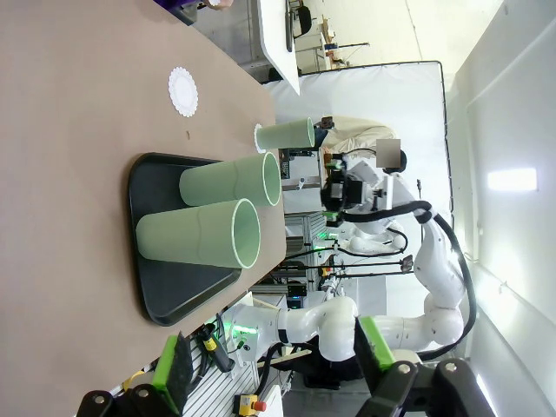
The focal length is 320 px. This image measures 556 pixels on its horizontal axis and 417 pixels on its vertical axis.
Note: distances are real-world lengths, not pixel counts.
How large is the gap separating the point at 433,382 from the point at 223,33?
287.0 centimetres

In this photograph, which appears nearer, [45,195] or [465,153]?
[45,195]

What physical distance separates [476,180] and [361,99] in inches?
68.55

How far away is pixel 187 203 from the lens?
0.540 meters

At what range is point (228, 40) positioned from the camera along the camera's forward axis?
8.049ft

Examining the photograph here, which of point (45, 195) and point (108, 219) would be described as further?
point (108, 219)

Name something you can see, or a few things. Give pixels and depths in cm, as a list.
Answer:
- free coaster (182, 90): 54.5 cm

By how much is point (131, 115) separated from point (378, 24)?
158.96 inches

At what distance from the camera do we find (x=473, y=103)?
3.152 meters

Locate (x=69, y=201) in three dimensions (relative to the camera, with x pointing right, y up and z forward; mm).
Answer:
(-227, 15, 300)

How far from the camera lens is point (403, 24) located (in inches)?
127.49

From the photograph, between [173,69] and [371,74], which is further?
[371,74]

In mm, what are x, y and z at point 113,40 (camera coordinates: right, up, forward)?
(-223, 243, 352)

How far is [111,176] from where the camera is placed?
370mm

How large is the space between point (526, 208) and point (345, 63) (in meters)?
2.686

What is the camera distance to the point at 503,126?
2555mm

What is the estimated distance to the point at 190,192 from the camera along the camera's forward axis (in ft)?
1.703

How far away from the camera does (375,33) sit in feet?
11.147
